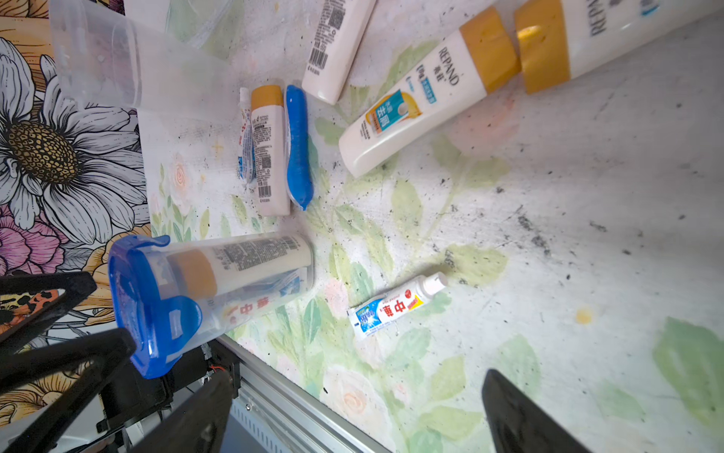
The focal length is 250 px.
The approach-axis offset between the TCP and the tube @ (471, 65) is 10cm.
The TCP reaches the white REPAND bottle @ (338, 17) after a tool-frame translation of 1cm left, 14cm up and 17cm forward.
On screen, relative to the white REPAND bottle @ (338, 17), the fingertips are lower.
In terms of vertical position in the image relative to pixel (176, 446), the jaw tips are further up.
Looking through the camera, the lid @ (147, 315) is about 15cm away.
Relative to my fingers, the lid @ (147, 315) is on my left.
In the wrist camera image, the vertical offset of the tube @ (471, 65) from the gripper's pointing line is 10cm up.
